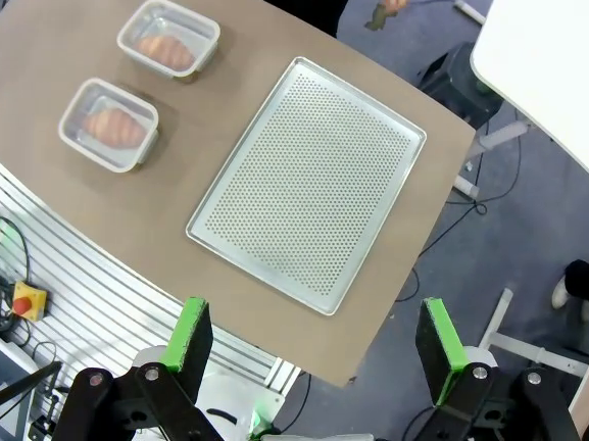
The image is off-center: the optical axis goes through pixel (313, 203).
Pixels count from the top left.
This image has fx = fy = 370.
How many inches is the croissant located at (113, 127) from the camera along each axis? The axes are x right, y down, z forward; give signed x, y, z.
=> (-14.3, -5.4, 23.4)
